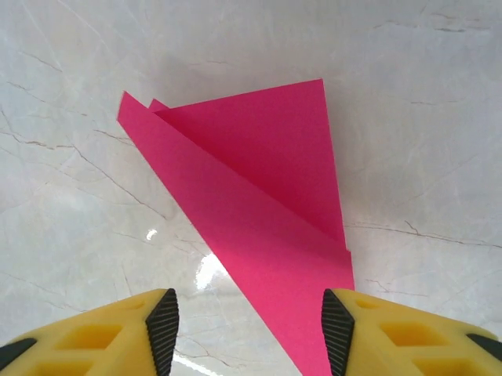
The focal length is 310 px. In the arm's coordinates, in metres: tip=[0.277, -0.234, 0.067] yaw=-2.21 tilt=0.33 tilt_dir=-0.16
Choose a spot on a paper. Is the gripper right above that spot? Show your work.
Paper: pixel (245, 160)
Where the gripper would land: (262, 258)
Gap right in the picture: about -0.006 m
Gap up in the picture: about 0.042 m
Picture right, in the arm's axes = (cos(yaw), sin(yaw)) = (cos(-2.21), sin(-2.21)) = (-0.597, -0.803)
Picture up, in the arm's axes = (-sin(yaw), cos(yaw)) = (0.803, -0.597)
Move = gap right * picture right + gap up * picture up = -0.006 * (-0.597, -0.803) + 0.042 * (0.803, -0.597) = (0.037, -0.020) m
New position = tip + move = (0.277, -0.234) + (0.037, -0.020) = (0.314, -0.254) m
Distance to move = sqrt(0.037^2 + (-0.020)^2) = 0.042 m
Lined up (within 0.02 m)? 0.042 >= 0.02, so no
